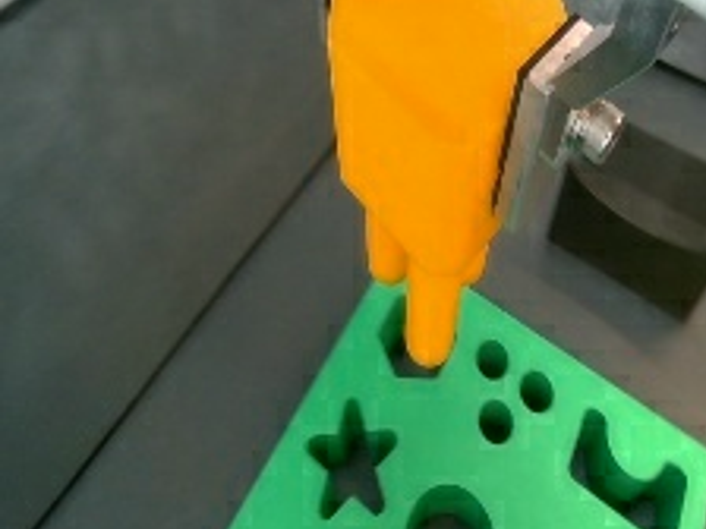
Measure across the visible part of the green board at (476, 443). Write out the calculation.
Real span ≈ 25.9 cm
Edges: (278, 443), (701, 443)
Apparent span = 701 - 278 = 423 px
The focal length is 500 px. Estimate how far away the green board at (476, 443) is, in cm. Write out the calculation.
Depth = focal length · real span / apparent span = 500 · 25.9 / 423 = 30.6 cm
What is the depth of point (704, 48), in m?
0.512
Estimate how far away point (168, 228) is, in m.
0.390
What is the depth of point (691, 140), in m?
0.486
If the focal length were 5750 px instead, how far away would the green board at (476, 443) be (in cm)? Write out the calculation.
Depth = focal length · real span / apparent span = 5750 · 25.9 / 423 = 352.1 cm
